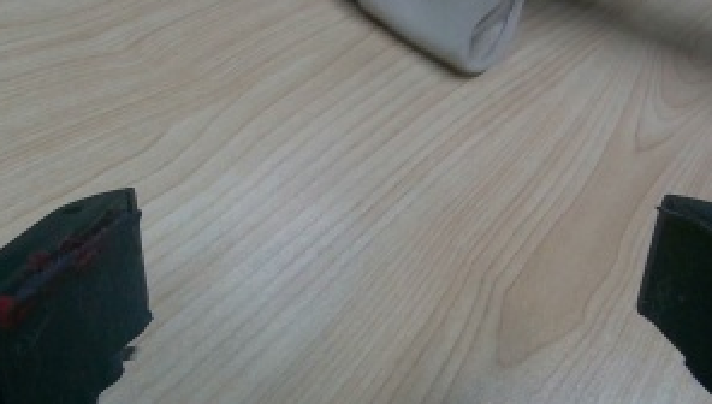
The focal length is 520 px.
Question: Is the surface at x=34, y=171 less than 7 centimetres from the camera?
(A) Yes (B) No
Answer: (B) No

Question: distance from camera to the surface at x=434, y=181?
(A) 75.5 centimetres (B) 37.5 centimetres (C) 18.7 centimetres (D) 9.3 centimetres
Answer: (C) 18.7 centimetres

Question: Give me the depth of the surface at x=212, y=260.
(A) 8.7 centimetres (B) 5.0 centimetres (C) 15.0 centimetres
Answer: (C) 15.0 centimetres

